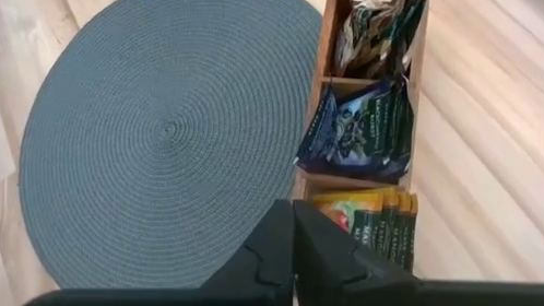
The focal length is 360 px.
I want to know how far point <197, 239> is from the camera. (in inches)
12.4 in from the camera.
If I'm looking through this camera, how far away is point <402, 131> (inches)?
I'd estimate 8.8 in.
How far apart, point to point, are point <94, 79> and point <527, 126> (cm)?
Just about 42.0 cm.
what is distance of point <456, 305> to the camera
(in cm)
3.5 cm or so.
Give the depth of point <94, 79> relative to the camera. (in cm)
I'd estimate 39.3 cm.
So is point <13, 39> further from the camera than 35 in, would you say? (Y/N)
N.
